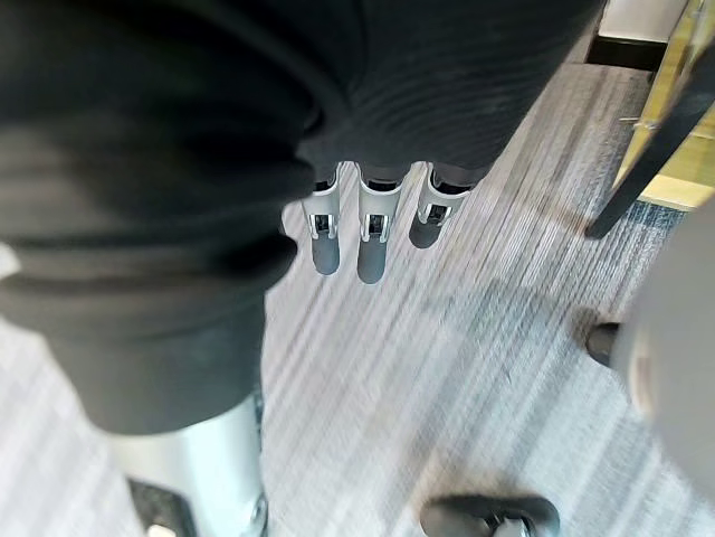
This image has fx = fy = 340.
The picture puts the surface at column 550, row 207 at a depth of 52.4 centimeters.
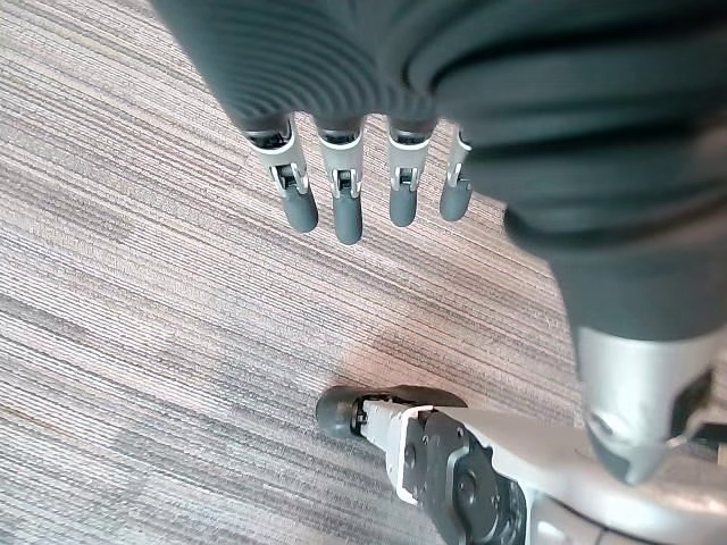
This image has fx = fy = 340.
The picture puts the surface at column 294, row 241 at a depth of 46.3 centimeters.
